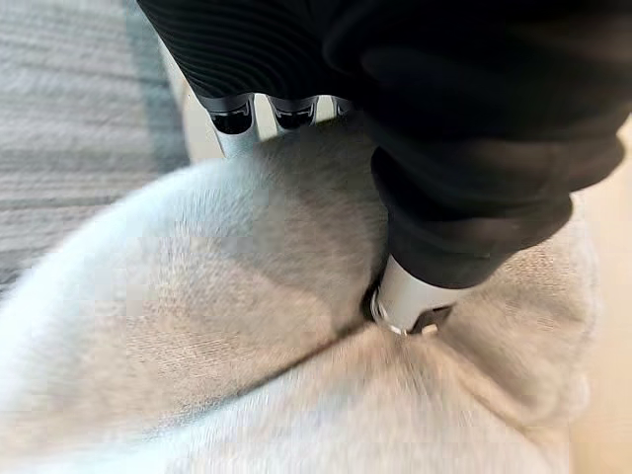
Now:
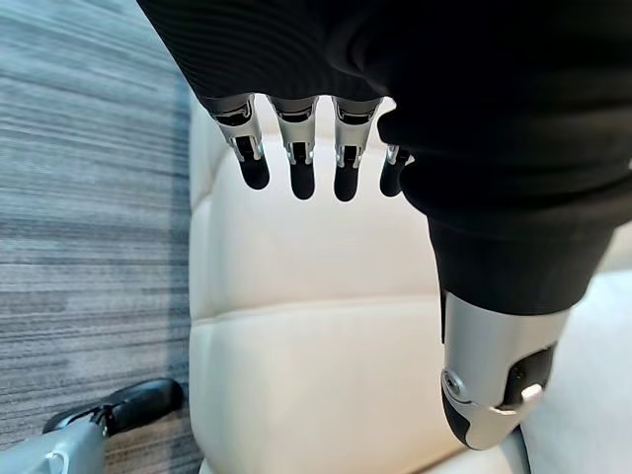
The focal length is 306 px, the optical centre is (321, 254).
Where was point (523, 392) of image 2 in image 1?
on the gripper
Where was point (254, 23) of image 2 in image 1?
on the gripper
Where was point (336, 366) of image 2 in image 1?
hidden
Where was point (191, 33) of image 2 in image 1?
on the gripper
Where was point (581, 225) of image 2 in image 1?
on the gripper
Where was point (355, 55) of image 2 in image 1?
on the gripper
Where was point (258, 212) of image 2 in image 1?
out of view
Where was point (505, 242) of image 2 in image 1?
on the gripper
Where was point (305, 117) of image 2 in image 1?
on the gripper
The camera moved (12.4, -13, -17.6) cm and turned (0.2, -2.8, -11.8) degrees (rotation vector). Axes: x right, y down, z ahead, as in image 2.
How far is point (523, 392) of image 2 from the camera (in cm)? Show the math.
Match in image 1: it moves with the camera, so can't triangulate
Depth ≈ 7.0 cm
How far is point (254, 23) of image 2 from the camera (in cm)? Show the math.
Match in image 1: it moves with the camera, so can't triangulate
Depth ≈ 6.3 cm
